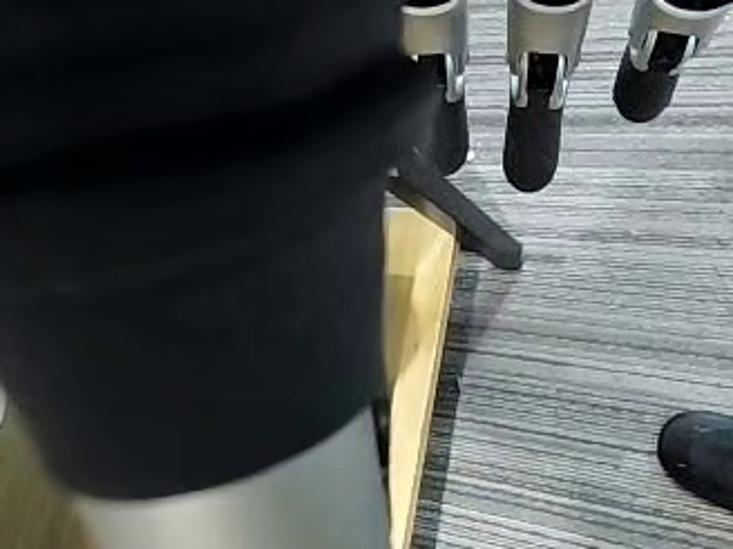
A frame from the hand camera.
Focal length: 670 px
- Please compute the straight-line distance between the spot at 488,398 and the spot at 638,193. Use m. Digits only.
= 0.224
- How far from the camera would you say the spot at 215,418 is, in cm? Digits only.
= 5.7
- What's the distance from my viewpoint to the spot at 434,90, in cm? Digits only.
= 6.0
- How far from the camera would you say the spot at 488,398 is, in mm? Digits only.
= 596
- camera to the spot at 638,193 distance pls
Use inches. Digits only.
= 21.9
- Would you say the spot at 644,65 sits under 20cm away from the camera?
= Yes.
